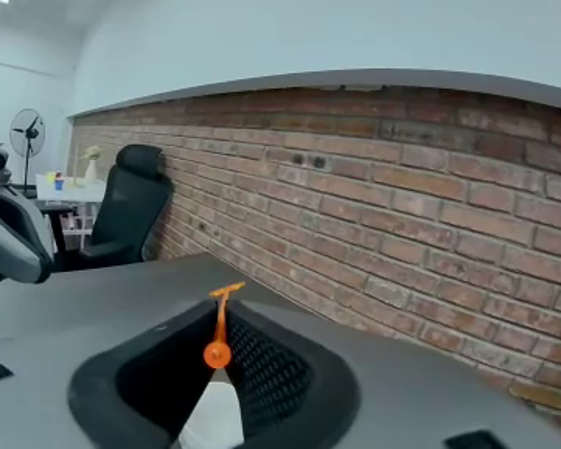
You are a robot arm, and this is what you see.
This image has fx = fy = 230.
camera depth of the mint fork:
not found
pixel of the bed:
no bed in view
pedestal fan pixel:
(28, 125)
